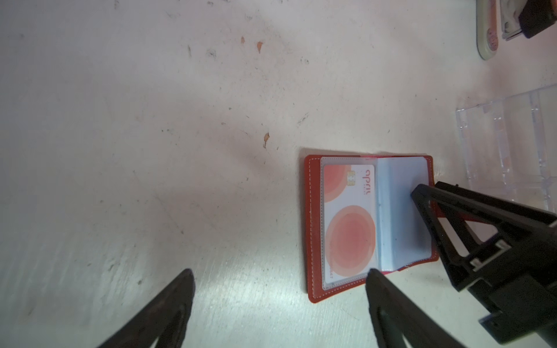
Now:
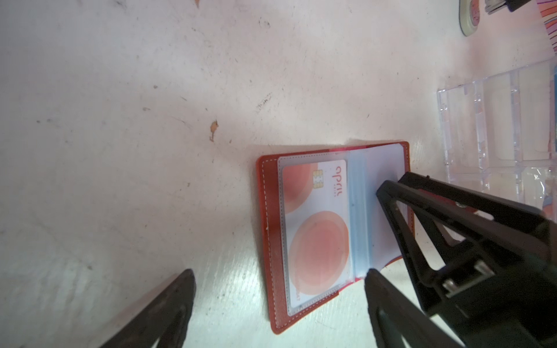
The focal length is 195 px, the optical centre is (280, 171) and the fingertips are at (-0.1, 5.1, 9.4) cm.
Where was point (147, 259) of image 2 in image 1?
[217, 232]
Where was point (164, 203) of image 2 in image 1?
[230, 191]
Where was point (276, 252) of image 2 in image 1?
[316, 233]
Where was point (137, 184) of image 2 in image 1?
[215, 176]
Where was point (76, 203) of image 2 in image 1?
[178, 185]
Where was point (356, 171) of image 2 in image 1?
[382, 176]
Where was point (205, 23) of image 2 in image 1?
[263, 63]
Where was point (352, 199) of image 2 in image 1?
[378, 199]
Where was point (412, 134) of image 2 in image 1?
[432, 150]
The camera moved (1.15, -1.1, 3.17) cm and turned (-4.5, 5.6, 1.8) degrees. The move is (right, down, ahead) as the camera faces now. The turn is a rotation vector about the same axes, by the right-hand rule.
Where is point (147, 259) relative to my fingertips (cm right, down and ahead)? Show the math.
Match in image 1: (217, 232)
Lens distortion: small
Without the rotation = (217, 232) rotated by (4.5, -5.6, -1.8) degrees = (199, 220)
Disparity in x = 199 - 147 = 52 px
Pixels from centre = 199 - 280 = -81 px
Depth = (focal length * move right - pixels from centre * move ahead) / disparity = (195 * 1.15 - (-81) * 3.17) / 52 = (224.25 - (-256.77)) / 52 = 481.02 / 52 = 9.3 cm
Right of the camera ≈ -6.3 cm
Down from the camera ≈ 3.9 cm
Offset = (right, down, depth) - fingertips = (-6.3, 3.9, 9.3) - (-0.1, 5.1, 9.4) = (-6.2, -1.2, -0.1) cm
If I closed now, would that point be between the fingertips? no
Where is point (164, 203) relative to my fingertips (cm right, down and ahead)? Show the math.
Match in image 1: (230, 191)
Lens distortion: small
Without the rotation = (230, 191) rotated by (4.5, -5.6, -1.8) degrees = (210, 178)
Disparity in x = 210 - 164 = 46 px
Pixels from centre = 210 - 280 = -70 px
Depth = (focal length * move right - pixels from centre * move ahead) / disparity = (195 * 1.15 - (-70) * 3.17) / 46 = (224.25 - (-221.9)) / 46 = 446.15 / 46 = 9.7 cm
Right of the camera = (x - centre x) * depth / focal length = (164 - 280) * 9.7 / 195 = -5.8 cm
Down from the camera = (y - centre y) * depth / focal length = (203 - 171) * 9.7 / 195 = 1.6 cm
Offset = (right, down, depth) - fingertips = (-5.8, 1.6, 9.7) - (-0.1, 5.1, 9.4) = (-5.7, -3.5, 0.3) cm
If I closed now, would that point be between the fingertips? no
